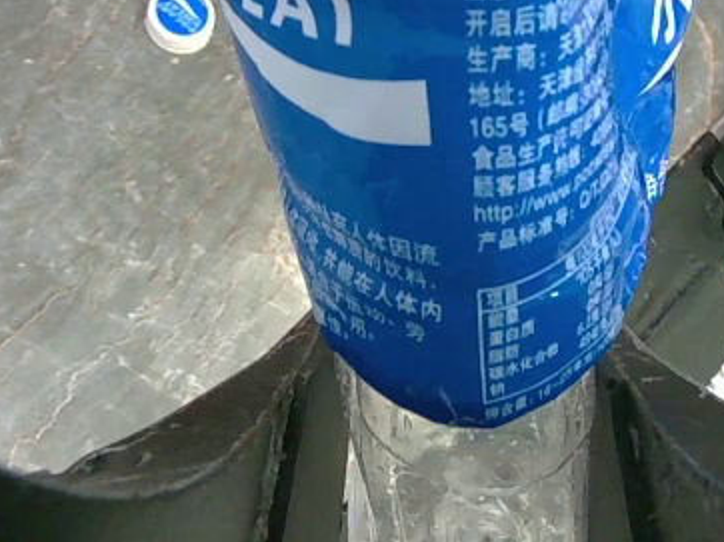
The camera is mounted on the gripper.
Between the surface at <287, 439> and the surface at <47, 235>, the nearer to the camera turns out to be the surface at <287, 439>.
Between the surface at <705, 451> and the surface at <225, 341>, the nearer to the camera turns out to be the surface at <705, 451>.
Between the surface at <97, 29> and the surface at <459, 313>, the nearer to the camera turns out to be the surface at <459, 313>.
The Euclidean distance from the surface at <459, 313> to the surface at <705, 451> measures 0.03 meters.
